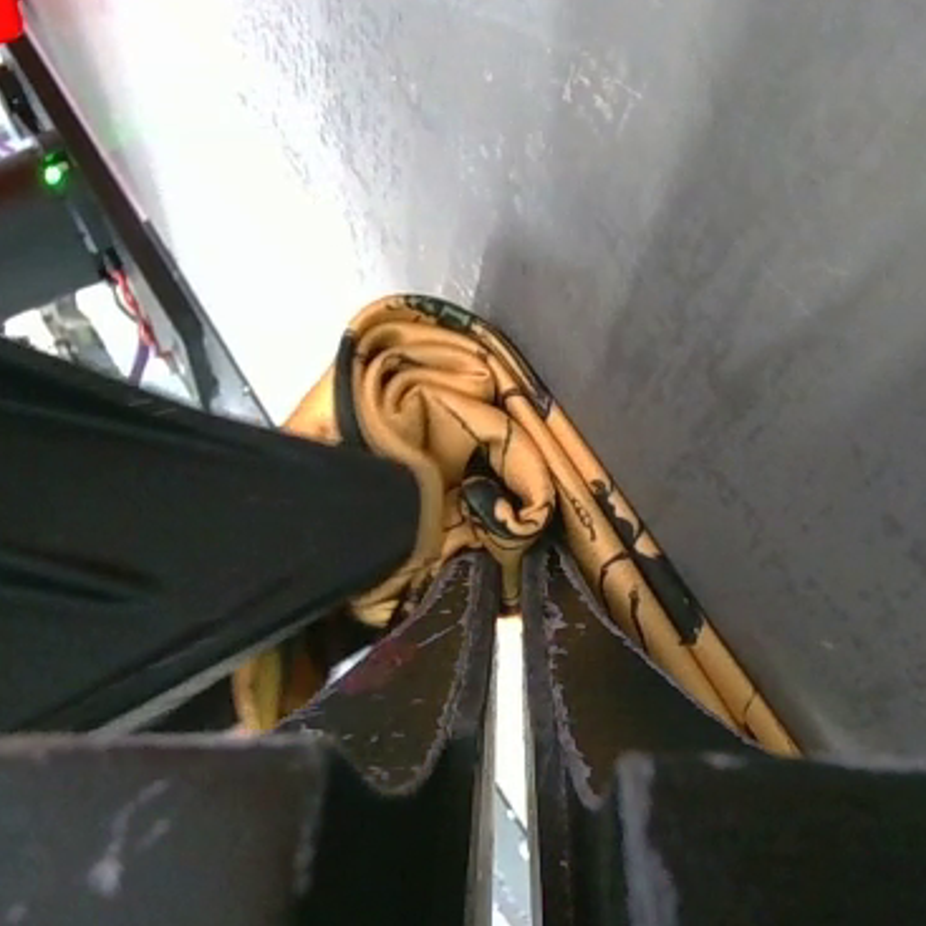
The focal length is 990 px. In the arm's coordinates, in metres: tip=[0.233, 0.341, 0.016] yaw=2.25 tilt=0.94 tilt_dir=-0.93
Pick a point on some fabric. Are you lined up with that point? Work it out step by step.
Fabric: pixel (427, 387)
Going straight down, the gripper lands at: (517, 548)
Gap right in the picture ≈ -0.012 m
Gap up in the picture ≈ 0.028 m
Picture right, in the arm's axes = (cos(yaw), sin(yaw)) = (cos(2.25), sin(2.25)) = (-0.628, 0.778)
Picture up, in the arm's axes = (-sin(yaw), cos(yaw)) = (-0.778, -0.628)
Move = gap right × picture right + gap up × picture up = -0.012 × (-0.628, 0.778) + 0.028 × (-0.778, -0.628) = (-0.014, -0.027) m
New position = tip + move = (0.233, 0.341) + (-0.014, -0.027) = (0.219, 0.314) m
Distance to move = √((-0.014)² + (-0.027)²) = 0.030 m
Lined up (within 0.02 m)? 0.030 ≥ 0.02, so no
